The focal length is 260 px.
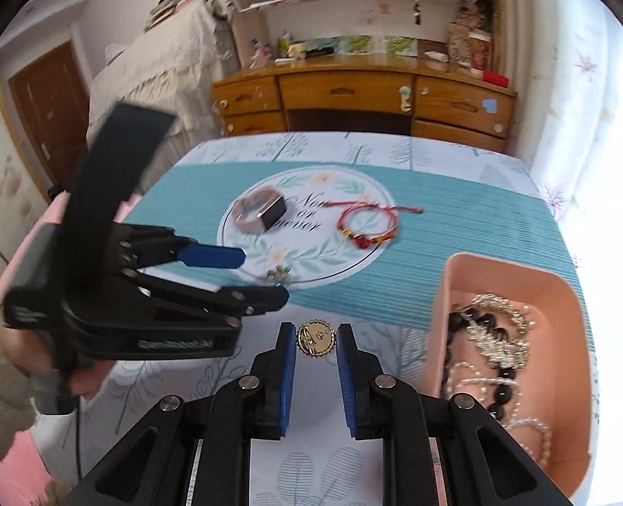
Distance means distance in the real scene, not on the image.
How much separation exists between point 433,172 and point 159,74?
4.577ft

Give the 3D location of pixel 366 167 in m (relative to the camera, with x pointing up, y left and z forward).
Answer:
(0.120, -0.077, 0.346)

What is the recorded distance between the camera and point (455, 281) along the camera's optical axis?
188 mm

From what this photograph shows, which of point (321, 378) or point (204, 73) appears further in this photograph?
point (204, 73)

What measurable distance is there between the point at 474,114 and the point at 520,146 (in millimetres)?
195

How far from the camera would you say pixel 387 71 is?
2.207 ft

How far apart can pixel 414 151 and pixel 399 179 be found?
0.320 ft

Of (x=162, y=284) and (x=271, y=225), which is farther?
(x=271, y=225)

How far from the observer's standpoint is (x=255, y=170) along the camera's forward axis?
38.7cm

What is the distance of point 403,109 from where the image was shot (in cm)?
75.3

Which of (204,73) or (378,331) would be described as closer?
(378,331)

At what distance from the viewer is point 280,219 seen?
294 millimetres

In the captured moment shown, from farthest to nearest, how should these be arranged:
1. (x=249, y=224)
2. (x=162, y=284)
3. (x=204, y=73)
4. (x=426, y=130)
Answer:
1. (x=204, y=73)
2. (x=426, y=130)
3. (x=249, y=224)
4. (x=162, y=284)

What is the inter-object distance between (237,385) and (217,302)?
64 millimetres

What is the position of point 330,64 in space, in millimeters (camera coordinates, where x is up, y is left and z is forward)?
(671, -66, 748)

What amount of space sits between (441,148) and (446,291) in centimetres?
32.6

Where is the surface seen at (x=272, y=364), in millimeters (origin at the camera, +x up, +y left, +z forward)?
(-40, 14, 86)

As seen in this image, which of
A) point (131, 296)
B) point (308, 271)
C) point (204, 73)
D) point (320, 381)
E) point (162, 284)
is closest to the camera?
point (131, 296)

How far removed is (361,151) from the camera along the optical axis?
0.380m

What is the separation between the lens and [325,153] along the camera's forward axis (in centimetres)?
39.0

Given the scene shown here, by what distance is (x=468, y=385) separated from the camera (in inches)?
5.61

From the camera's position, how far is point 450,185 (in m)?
0.300

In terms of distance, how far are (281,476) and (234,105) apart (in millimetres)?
1210
